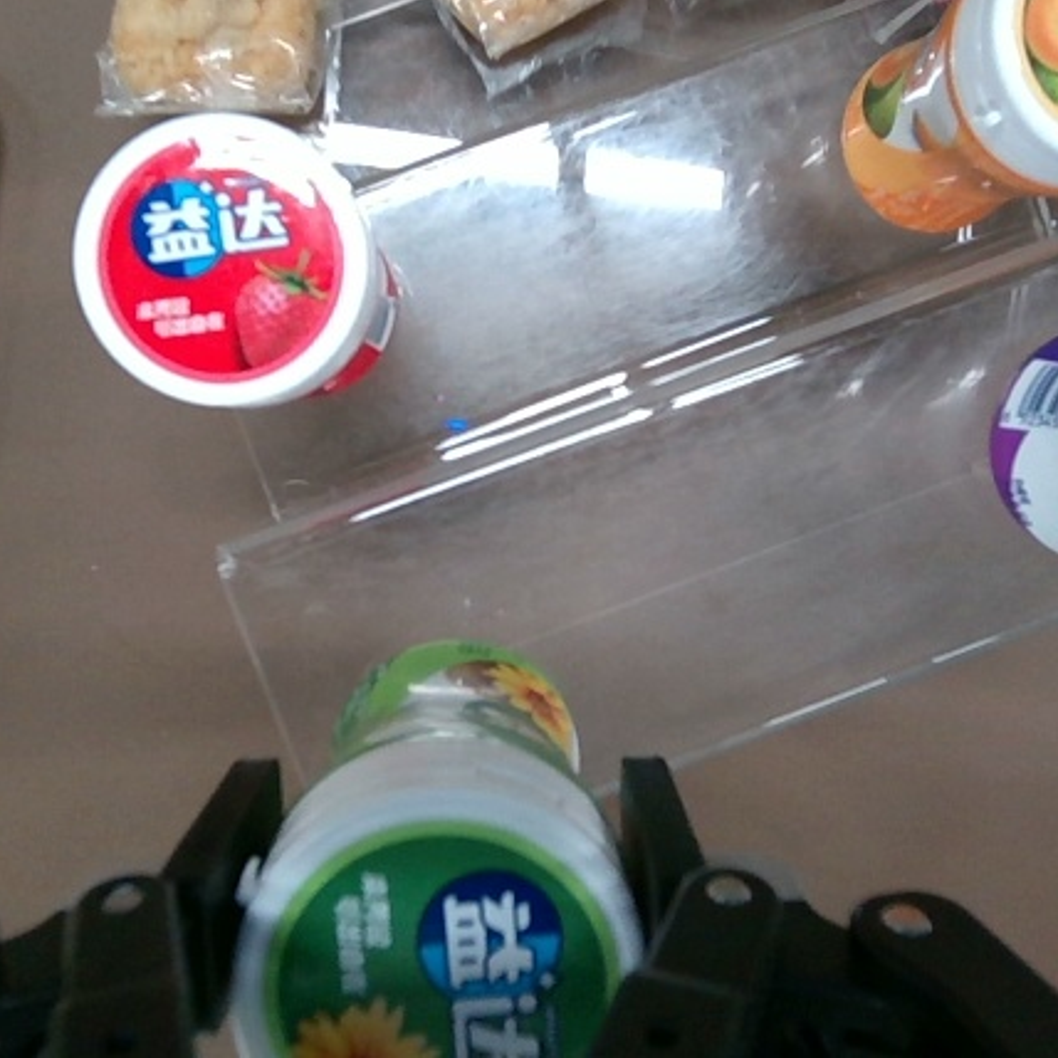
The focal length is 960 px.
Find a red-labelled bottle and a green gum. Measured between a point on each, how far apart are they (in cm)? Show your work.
Red-labelled bottle: at (221, 263), depth ≈ 17.7 cm
Green gum: at (446, 910), depth ≈ 11.5 cm
Gap in the image plane ≈ 10.3 cm
Depth gap = 17.7 - 11.5 = 6.2 cm
Total distance = sqrt(gap in the image plane^2 + depth gap^2) = sqrt(10.3^2 + 6.2^2) = 12.0 cm
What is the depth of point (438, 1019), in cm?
11.6
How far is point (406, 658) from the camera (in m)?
0.185
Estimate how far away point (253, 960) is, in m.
0.115
